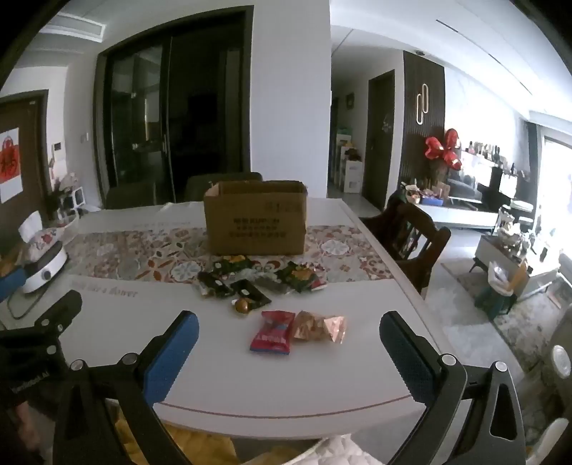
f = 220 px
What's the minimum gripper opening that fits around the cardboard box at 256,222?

About 227mm.

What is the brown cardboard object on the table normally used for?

Packing, storing or shipping things

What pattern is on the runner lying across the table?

It has a patchwork-like floral pattern in reddish, beige and grey tones.

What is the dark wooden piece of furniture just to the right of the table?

A wooden chair

